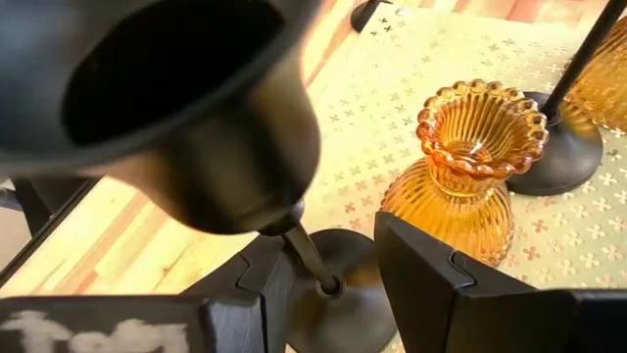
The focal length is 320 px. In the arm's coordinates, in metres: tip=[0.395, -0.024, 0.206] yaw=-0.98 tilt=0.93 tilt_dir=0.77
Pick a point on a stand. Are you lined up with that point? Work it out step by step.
Stand: at (343, 318)
Where the gripper would land if lowered vertically: (361, 273)
Gap right in the image ≈ -0.010 m
Gap up in the image ≈ -0.021 m
Image right, in the arm's axes = (cos(yaw), sin(yaw)) = (cos(-0.98), sin(-0.98)) = (0.557, -0.830)
Image up, in the arm's axes = (-sin(yaw), cos(yaw)) = (0.830, 0.557)
Move = gap right × image right + gap up × image up = -0.010 × (0.557, -0.830) + (-0.021) × (0.830, 0.557) = (-0.023, -0.003) m
New position = tip + move = (0.395, -0.024) + (-0.023, -0.003) = (0.372, -0.027) m
Length of the move = √((-0.023)² + (-0.003)²) = 0.023 m
Lined up (within 0.02 m)? 0.023 ≥ 0.02, so no
